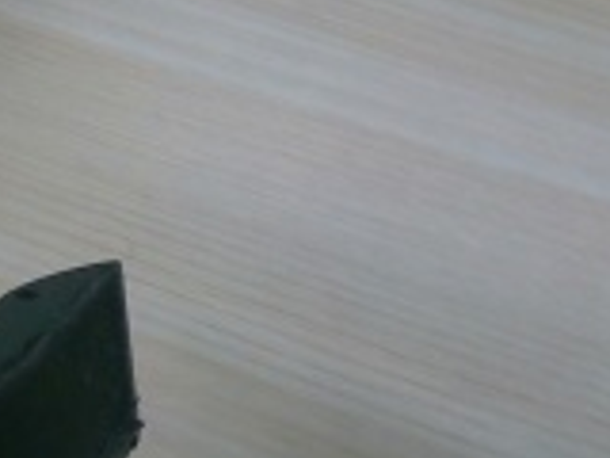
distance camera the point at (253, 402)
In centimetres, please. 13.3 centimetres
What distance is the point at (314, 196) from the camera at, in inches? 6.0 inches
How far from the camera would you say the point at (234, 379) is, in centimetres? 13.6 centimetres
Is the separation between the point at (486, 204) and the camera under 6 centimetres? no
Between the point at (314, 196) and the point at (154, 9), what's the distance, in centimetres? 6.1 centimetres
